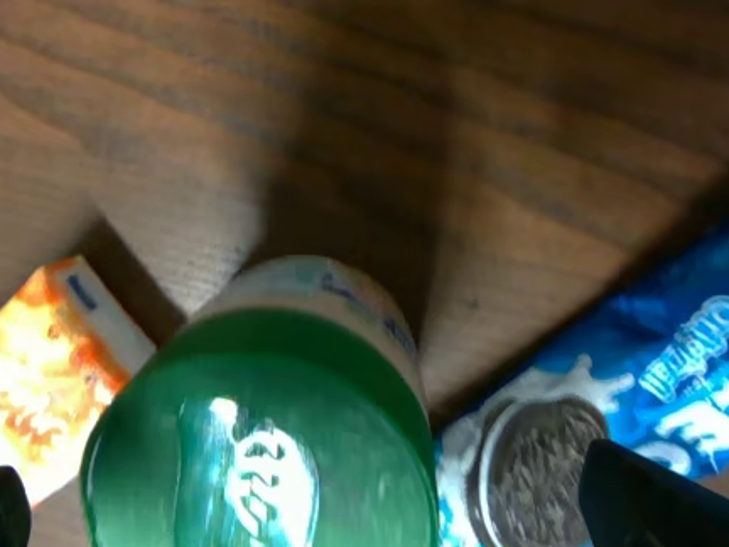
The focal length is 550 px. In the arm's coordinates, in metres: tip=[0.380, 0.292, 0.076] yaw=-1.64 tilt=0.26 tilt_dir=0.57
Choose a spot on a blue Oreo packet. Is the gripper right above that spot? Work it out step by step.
Blue Oreo packet: at (697, 355)
Going straight down, the gripper lands at: (289, 502)
Offset right in the image ≈ 0.093 m
Offset up in the image ≈ 0.013 m
Image right, in the arm's axes = (cos(yaw), sin(yaw)) = (cos(-1.64), sin(-1.64)) = (-0.069, -0.998)
Image up, in the arm's axes = (-sin(yaw), cos(yaw)) = (0.998, -0.069)
Move = offset right × image right + offset up × image up = 0.093 × (-0.069, -0.998) + 0.013 × (0.998, -0.069) = (0.007, -0.094) m
Goal = tip + move = (0.380, 0.292) + (0.007, -0.094) = (0.387, 0.198) m
Distance to move = √(0.007² + (-0.094)²) = 0.094 m
Lined up (within 0.02 m)? 0.094 ≥ 0.02, so no
